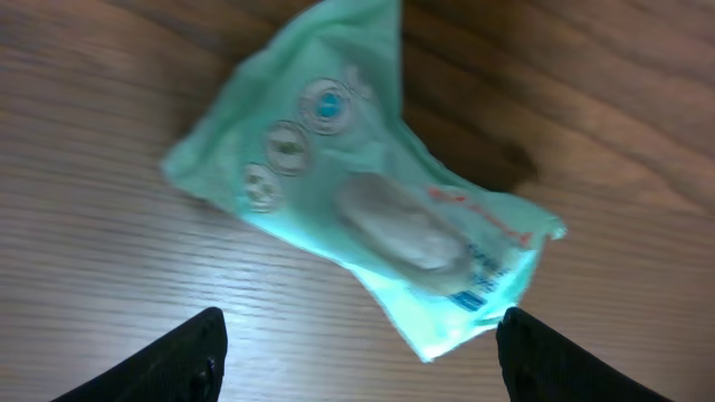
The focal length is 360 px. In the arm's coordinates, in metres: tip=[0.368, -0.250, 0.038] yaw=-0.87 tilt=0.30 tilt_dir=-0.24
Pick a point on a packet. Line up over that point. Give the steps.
Packet: at (369, 212)
Spot straight below the gripper: (328, 257)
Error right in the picture ≈ 0.006 m
Error up in the picture ≈ 0.027 m
Picture right, in the arm's axes = (cos(yaw), sin(yaw)) = (cos(-0.87), sin(-0.87)) = (0.645, -0.764)
Picture up, in the arm's axes = (-sin(yaw), cos(yaw)) = (0.764, 0.645)
Move = error right × picture right + error up × picture up = 0.006 × (0.645, -0.764) + 0.027 × (0.764, 0.645) = (0.024, 0.013) m
Goal = tip + move = (0.368, -0.250) + (0.024, 0.013) = (0.392, -0.237) m
Distance to move = √(0.024² + 0.013²) = 0.027 m
Already lined up (within 0.02 m)? 0.027 ≥ 0.02, so no
